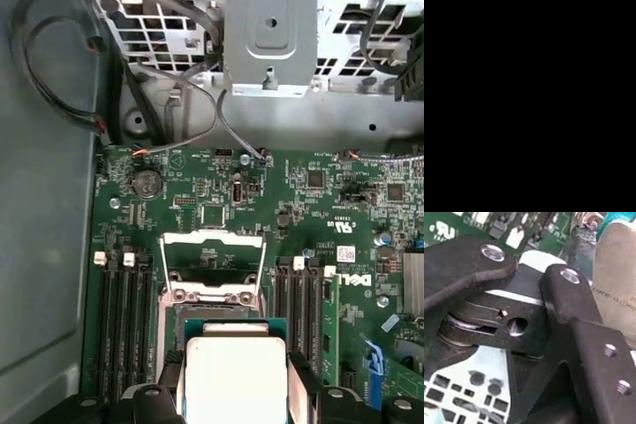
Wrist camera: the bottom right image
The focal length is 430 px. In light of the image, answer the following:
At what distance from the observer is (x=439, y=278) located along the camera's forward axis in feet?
0.297

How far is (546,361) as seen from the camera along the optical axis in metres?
0.096

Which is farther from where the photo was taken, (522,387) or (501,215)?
(501,215)

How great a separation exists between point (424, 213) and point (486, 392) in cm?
14.8

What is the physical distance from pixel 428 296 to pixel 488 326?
25 millimetres

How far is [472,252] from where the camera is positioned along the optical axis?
104 mm

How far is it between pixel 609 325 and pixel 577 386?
2.96 inches

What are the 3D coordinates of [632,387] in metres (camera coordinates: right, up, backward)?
(0.019, -0.013, -0.077)

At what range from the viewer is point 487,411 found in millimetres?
335

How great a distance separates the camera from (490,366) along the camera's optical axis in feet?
1.103

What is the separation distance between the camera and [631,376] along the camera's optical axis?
80 millimetres

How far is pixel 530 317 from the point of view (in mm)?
107

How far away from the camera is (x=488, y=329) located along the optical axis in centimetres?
10.8

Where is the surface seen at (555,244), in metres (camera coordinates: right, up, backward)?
(0.015, 0.042, -0.249)

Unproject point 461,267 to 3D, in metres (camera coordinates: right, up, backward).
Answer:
(-0.014, 0.011, -0.097)

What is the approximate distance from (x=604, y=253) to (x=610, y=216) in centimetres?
1.2

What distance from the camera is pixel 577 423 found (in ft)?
0.242

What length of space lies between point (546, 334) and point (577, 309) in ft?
0.048

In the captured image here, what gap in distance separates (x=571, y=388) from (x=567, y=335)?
11 millimetres
